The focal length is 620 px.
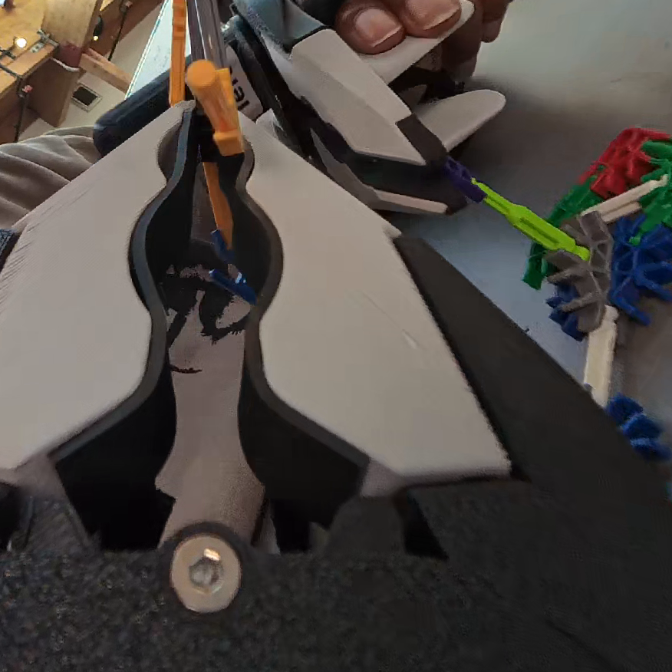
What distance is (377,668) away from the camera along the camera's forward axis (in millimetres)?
56

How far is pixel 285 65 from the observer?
7.59 inches

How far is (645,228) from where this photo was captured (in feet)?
0.604

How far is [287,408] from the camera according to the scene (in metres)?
0.074

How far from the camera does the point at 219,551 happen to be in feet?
0.196

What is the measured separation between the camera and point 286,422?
0.074 meters

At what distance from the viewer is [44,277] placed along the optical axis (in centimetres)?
8.1

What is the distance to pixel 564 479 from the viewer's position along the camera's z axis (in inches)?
2.96

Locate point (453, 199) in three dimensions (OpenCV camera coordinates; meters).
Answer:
(0.029, -0.037, 0.165)

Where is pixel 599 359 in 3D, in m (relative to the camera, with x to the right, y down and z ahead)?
(0.064, 0.002, 0.181)

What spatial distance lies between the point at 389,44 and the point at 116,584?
175 millimetres

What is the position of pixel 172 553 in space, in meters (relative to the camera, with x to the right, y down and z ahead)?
(-0.015, 0.018, 0.059)

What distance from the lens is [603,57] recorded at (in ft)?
0.861
